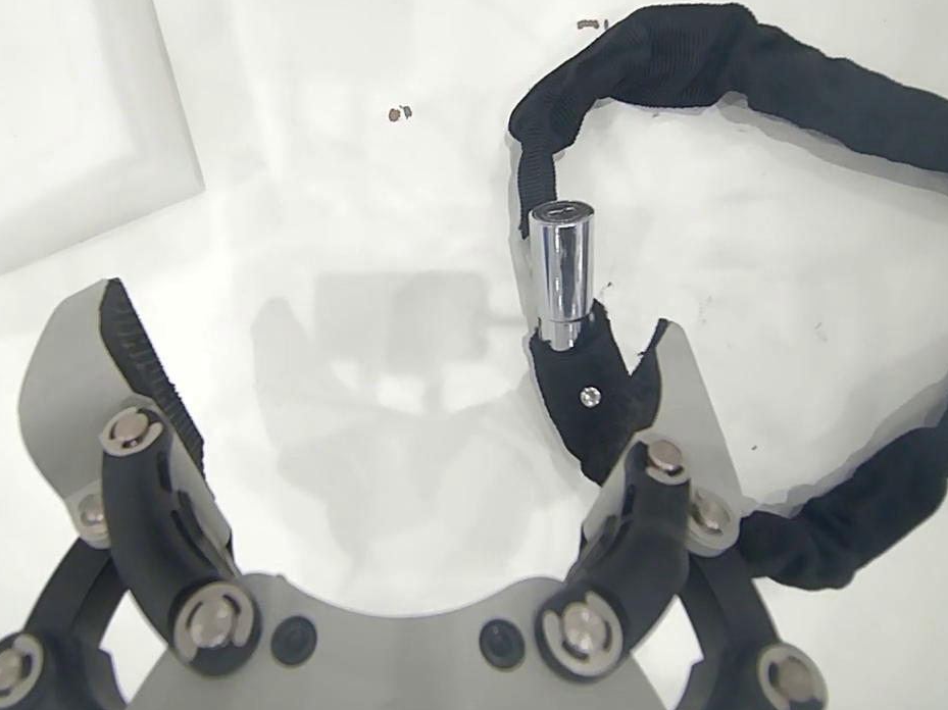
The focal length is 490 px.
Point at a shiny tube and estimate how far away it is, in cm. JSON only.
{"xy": [558, 223], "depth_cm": 14.0}
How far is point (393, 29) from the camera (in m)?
0.194
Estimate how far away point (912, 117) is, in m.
0.148
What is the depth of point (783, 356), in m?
0.171
